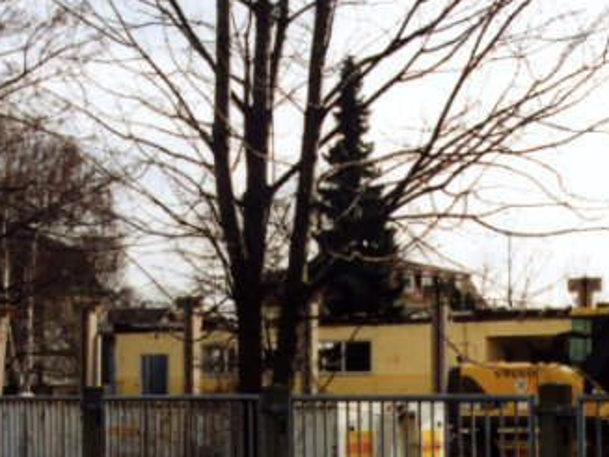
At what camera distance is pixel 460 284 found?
4768 cm

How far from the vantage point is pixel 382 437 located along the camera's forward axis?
29.6ft

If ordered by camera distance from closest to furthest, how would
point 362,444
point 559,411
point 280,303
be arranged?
point 559,411
point 362,444
point 280,303

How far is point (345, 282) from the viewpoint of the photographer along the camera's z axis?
2714cm

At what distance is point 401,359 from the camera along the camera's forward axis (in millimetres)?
37182

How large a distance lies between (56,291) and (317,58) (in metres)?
13.5

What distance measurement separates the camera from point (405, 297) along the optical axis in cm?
5950

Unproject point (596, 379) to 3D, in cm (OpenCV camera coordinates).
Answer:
(442, 227, 1715)

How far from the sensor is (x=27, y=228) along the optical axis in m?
20.3

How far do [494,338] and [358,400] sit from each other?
27227 mm

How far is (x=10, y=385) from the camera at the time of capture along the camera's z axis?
43417mm

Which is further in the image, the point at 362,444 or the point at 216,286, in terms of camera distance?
the point at 216,286

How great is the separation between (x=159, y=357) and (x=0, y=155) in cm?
2326

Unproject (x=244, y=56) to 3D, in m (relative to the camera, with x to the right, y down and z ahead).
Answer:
(-0.59, -1.74, 12.29)

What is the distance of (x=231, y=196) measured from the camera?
1231 cm

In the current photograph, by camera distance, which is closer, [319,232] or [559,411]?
[559,411]

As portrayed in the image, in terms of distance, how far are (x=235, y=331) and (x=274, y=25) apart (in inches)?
141

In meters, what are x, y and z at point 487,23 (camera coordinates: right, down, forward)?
(1.70, -1.91, 10.90)

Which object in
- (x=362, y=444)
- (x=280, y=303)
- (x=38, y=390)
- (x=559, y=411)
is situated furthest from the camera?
(x=38, y=390)

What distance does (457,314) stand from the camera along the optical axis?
119ft

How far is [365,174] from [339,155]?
1.49m

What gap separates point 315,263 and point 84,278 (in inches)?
414
